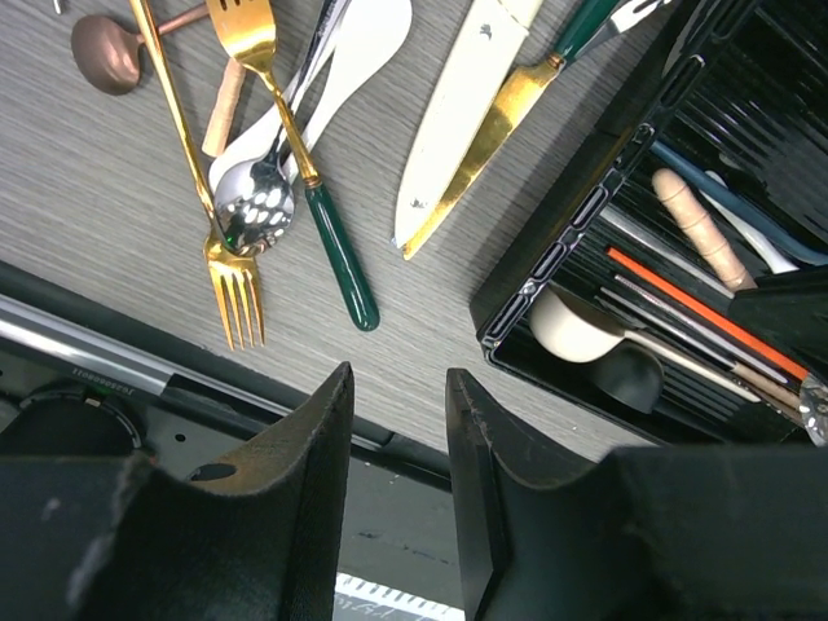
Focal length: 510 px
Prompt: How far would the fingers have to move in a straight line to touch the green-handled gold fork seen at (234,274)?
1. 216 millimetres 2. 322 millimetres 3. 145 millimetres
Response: 3

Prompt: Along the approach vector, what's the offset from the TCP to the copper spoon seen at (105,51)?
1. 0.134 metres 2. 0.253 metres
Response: 1

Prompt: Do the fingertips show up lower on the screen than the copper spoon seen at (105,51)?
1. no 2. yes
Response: 2

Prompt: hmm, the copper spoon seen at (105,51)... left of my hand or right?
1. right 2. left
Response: 2

